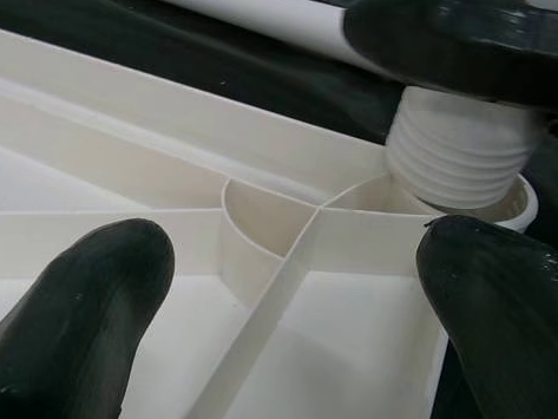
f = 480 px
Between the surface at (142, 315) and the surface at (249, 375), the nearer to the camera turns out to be the surface at (142, 315).
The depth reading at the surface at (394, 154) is 170 mm.
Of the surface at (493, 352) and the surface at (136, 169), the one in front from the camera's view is the surface at (493, 352).
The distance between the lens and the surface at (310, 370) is 157 mm.
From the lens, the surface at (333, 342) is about 166 mm away.
